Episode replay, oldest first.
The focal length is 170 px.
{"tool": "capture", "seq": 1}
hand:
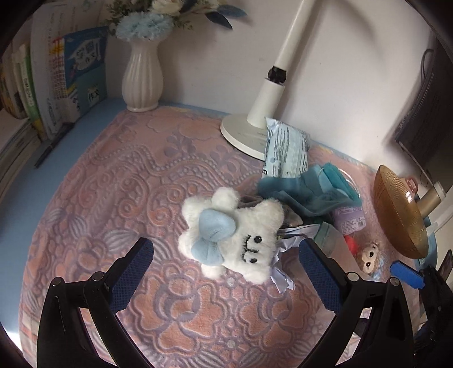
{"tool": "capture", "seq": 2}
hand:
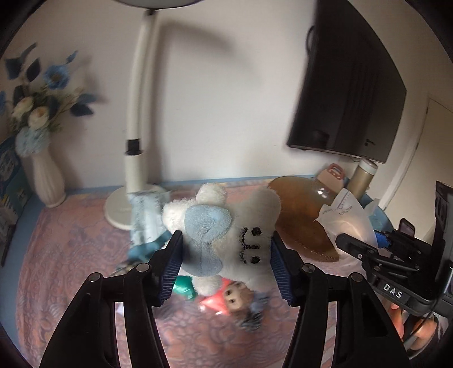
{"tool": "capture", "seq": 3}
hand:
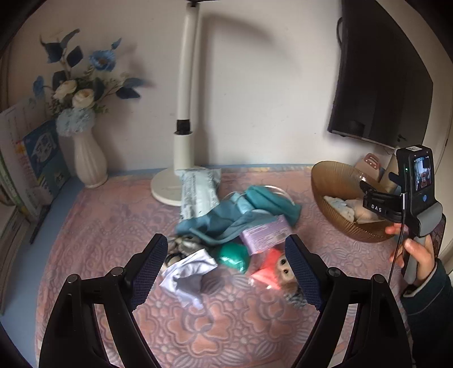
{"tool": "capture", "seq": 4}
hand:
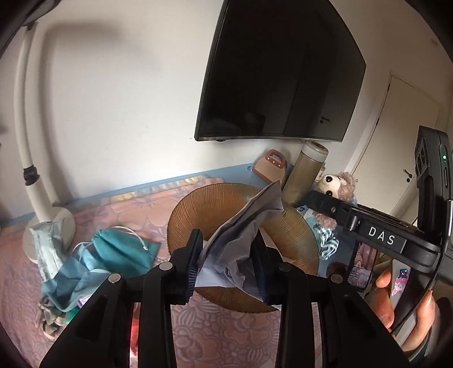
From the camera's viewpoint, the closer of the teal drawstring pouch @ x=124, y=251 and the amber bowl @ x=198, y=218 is the teal drawstring pouch.
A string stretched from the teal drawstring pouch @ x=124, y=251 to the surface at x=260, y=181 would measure 44.7 centimetres.
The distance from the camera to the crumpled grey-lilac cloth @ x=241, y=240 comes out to 9.2 centimetres.
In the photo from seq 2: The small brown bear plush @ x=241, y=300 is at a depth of 18.7 centimetres.
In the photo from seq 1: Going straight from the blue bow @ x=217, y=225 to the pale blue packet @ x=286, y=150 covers 17.0 centimetres.
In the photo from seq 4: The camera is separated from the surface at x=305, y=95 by 41.7 centimetres.
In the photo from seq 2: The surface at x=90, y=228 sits 26.8 centimetres from the camera.
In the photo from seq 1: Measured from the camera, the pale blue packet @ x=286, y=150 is 24.1 centimetres away.
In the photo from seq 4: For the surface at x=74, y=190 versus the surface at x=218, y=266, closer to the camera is the surface at x=218, y=266.
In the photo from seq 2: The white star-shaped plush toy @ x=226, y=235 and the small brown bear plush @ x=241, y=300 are 13.8 centimetres apart.
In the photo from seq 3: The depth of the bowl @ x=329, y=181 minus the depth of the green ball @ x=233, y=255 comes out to 13.8 centimetres.
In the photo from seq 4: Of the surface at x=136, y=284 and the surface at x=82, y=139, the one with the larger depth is the surface at x=82, y=139.
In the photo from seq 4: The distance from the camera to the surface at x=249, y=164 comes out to 64.0 centimetres.
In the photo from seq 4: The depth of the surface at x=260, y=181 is 56.1 centimetres.
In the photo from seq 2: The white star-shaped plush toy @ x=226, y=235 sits 10.8 centimetres from the camera.
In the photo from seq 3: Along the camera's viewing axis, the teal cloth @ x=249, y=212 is 28.9 centimetres out.
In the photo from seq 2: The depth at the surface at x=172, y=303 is 20.9 centimetres.
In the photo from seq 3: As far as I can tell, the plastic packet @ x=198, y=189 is 30.3 centimetres from the camera.
